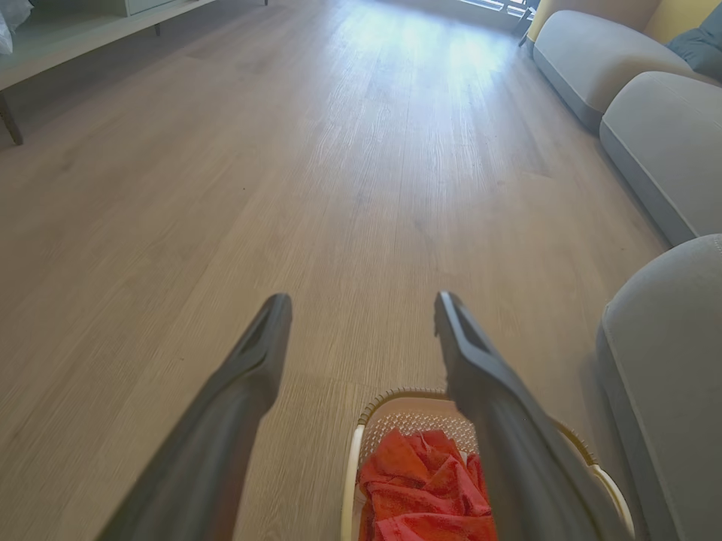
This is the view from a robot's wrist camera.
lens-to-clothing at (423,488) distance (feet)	1.4
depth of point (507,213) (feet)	3.4
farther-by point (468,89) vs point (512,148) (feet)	1.2
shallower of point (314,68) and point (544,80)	point (314,68)
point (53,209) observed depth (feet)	2.6
